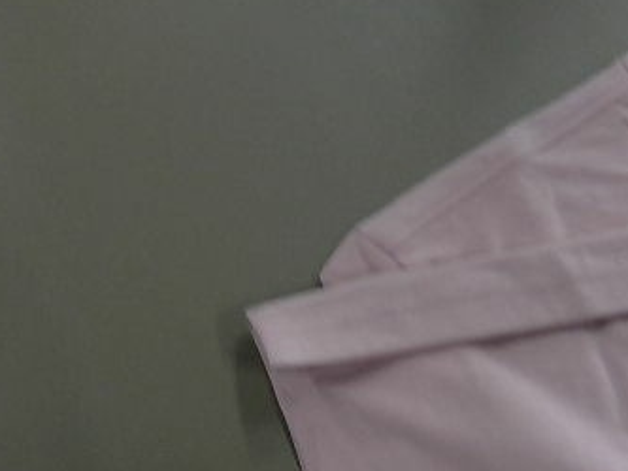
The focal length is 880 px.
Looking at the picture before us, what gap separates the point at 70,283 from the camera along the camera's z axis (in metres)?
0.302

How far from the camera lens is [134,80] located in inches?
13.37

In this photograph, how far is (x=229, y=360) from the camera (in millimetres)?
290

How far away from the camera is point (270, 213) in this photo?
1.030 ft

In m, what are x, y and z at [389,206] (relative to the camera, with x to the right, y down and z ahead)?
(0.027, -0.010, 0.316)

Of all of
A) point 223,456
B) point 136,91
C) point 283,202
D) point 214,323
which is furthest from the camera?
point 136,91

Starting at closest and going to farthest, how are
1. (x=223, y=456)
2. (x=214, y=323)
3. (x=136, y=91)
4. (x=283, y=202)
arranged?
(x=223, y=456), (x=214, y=323), (x=283, y=202), (x=136, y=91)

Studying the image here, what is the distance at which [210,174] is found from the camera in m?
0.321

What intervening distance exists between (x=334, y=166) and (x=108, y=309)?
3.76 inches

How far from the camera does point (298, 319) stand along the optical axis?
11.64 inches

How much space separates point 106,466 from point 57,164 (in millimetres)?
113

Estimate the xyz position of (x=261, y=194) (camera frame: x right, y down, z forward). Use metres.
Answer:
(-0.019, -0.014, 0.317)

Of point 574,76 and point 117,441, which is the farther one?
point 574,76

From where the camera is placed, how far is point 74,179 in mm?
320

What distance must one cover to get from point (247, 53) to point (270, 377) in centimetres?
13.1

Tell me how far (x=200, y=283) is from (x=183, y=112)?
0.232 ft

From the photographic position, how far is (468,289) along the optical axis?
301mm

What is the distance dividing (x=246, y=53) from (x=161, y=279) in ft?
0.326

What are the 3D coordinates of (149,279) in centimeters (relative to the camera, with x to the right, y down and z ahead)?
(-5.6, 1.5, 30.3)

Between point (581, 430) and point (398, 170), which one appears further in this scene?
point (398, 170)

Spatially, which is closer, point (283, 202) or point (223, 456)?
point (223, 456)

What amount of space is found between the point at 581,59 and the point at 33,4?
0.713ft

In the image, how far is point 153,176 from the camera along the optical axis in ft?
1.054
